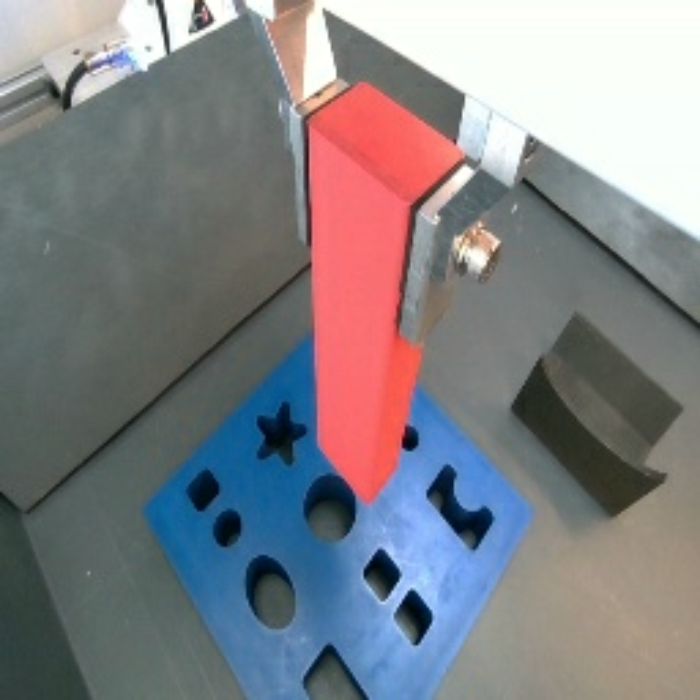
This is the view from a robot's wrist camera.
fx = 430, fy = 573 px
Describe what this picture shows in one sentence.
A gripper holds a long red block above a blue board with variously shaped holes, with a dark block with a curved cutout lying to the right.
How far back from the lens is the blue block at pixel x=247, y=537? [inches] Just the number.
13.2
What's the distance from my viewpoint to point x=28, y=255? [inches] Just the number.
14.4
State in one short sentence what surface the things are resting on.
They rest on a flat, dark grey surface.
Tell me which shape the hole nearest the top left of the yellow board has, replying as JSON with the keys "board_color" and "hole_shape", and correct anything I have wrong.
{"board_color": "blue, not yellow", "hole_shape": "star"}
